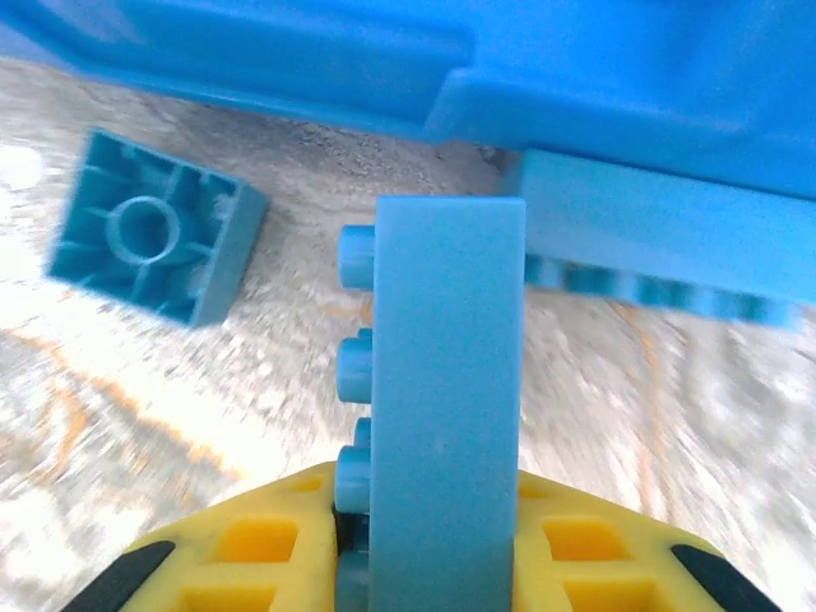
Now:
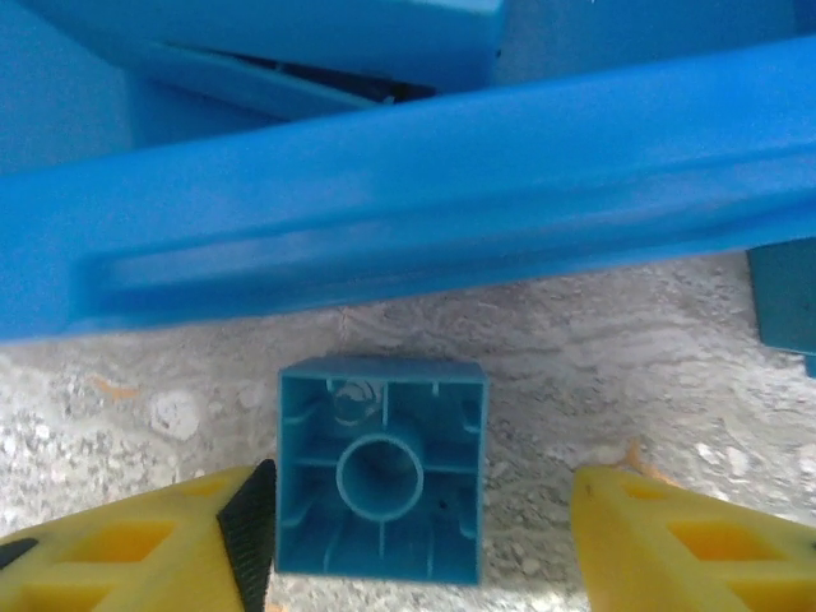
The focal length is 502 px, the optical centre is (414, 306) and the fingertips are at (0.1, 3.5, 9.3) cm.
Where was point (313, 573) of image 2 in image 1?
[74, 282]
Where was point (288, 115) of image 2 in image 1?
out of view
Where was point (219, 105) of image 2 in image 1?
out of view
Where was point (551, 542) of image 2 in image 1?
[286, 356]
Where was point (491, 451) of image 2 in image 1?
[261, 273]
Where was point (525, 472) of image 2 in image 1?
[283, 296]
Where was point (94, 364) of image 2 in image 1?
out of view
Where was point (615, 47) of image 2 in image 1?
out of view
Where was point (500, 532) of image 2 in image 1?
[250, 336]
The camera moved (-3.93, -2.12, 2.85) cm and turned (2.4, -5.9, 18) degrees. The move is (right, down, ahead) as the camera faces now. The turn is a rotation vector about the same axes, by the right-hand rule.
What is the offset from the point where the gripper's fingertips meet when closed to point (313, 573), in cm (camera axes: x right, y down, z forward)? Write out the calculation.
Same point in image 1: (74, 282)
Lens distortion: small
With the camera's turn undone = (74, 282) rotated by (-2.4, 5.9, -18) degrees = (155, 396)
Disparity in y = 396 - 573 = -177 px
Pixels from centre = 396 - 306 = 90 px
Depth = (focal length * move down - pixels from centre * move ahead) / disparity = (502 * (-2.12) - 90 * 2.85) / (-177) = (-1064.24 - 256.5) / (-177) = -1320.74 / (-177) = 7.5 cm
Right of the camera = (x - centre x) * depth / focal length = (313 - 414) * 7.5 / 502 = -1.5 cm
Down from the camera = (y - centre y) * depth / focal length = (573 - 306) * 7.5 / 502 = 4.0 cm
Offset = (right, down, depth) - fingertips = (-1.5, 4.0, 7.5) - (0.1, 3.5, 9.3) = (-1.6, 0.5, -1.8) cm
Would the fingertips close on that exact spot? yes
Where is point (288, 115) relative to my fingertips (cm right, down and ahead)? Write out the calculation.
Same point in image 1: out of view, so can't triangulate
Depth by eye: about 9.1 cm
Right of the camera = (x - centre x) * depth / focal length = (288 - 414) * 9.1 / 502 = -2.3 cm
Down from the camera = (y - centre y) * depth / focal length = (115 - 306) * 9.1 / 502 = -3.5 cm
Offset = (right, down, depth) - fingertips = (-2.3, -3.5, 9.1) - (0.1, 3.5, 9.3) = (-2.4, -7.0, -0.2) cm
Would the fingertips close on that exact spot? no
